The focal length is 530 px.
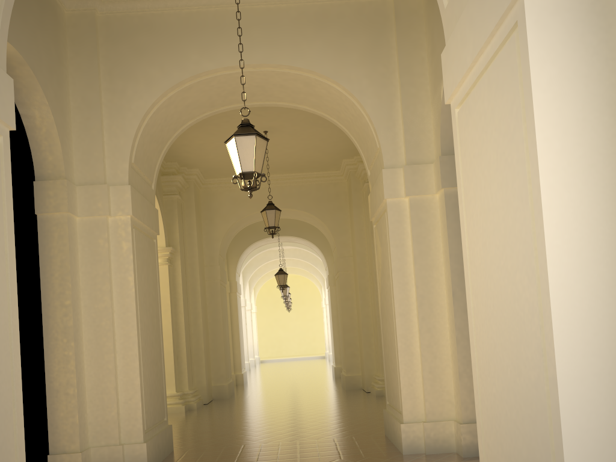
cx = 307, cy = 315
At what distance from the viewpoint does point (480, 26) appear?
351cm

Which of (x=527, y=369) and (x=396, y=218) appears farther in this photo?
(x=396, y=218)

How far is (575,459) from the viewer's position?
285 cm

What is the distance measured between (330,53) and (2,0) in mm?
4485

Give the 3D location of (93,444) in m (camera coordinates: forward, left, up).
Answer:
(7.13, 2.90, -1.76)

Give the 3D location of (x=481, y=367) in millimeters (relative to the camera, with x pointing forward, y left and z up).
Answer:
(4040, -1331, -405)

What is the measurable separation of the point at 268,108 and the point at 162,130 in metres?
3.64

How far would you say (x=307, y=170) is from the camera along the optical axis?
15.6m

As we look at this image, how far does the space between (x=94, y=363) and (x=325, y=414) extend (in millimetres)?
5494

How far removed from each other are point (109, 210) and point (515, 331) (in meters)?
5.83

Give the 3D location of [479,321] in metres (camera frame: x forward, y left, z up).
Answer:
(4.01, -1.31, -0.05)

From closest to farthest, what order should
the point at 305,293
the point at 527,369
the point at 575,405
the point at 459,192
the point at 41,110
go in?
the point at 575,405
the point at 527,369
the point at 459,192
the point at 41,110
the point at 305,293

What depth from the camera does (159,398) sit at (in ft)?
27.0

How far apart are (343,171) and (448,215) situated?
910cm

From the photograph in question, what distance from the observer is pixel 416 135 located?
738 centimetres

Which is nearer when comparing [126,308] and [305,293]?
[126,308]

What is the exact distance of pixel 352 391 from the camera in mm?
15254

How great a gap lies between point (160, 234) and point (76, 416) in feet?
25.0

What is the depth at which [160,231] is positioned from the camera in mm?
13589

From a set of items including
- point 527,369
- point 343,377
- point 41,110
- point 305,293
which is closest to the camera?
point 527,369

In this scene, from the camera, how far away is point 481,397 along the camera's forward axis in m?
4.09

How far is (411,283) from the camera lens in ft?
24.3

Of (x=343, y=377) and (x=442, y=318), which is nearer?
(x=442, y=318)
